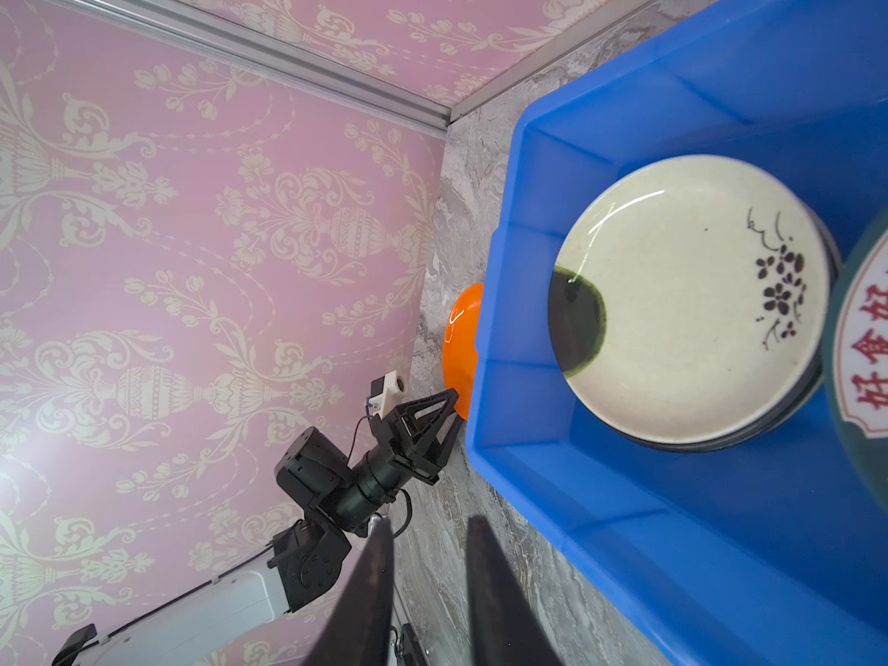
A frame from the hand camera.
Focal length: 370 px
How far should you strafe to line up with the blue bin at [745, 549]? 17.2 cm right
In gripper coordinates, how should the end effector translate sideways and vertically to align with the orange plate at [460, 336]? 4.6 cm right and 14.0 cm down
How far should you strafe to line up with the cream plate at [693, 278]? 15.7 cm right
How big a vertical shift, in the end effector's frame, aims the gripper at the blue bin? 10.4 cm down
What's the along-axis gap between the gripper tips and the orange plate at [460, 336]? 35.9 cm
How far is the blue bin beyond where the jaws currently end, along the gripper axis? 6.5 cm
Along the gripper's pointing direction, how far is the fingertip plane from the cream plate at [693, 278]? 14.3 cm
